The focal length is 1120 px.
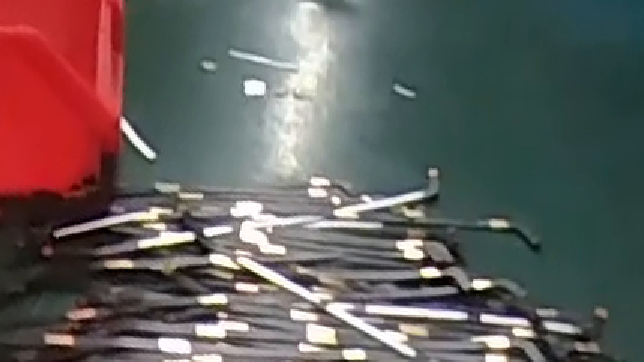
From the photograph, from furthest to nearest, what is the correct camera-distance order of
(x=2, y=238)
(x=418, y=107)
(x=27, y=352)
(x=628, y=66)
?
(x=628, y=66), (x=418, y=107), (x=2, y=238), (x=27, y=352)

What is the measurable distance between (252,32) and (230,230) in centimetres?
14.0

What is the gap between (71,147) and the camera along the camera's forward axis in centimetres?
37.8

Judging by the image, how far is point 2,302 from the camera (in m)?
0.35

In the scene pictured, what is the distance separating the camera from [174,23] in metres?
0.50

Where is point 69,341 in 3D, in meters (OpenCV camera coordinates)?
(-0.075, 0.047, 0.336)

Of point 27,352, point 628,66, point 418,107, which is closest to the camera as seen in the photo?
point 27,352

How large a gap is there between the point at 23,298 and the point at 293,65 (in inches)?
6.79

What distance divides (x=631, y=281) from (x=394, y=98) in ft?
0.41

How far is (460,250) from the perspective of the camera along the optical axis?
0.38 metres

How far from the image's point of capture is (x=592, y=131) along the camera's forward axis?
45.6cm

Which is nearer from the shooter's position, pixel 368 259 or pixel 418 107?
pixel 368 259

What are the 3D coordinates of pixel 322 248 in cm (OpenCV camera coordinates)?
(0.0, 2.2, 37.8)

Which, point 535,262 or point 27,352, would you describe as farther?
point 535,262

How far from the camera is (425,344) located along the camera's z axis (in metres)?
0.35

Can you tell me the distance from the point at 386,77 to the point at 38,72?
162 millimetres

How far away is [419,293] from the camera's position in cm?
36.4

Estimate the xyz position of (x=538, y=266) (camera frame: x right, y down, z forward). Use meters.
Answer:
(0.073, 0.029, 0.383)

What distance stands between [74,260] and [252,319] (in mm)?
63

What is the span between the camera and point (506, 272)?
1.230ft

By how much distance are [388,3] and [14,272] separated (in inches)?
9.46

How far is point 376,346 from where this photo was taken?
1.131 ft

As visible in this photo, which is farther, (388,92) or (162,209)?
(388,92)
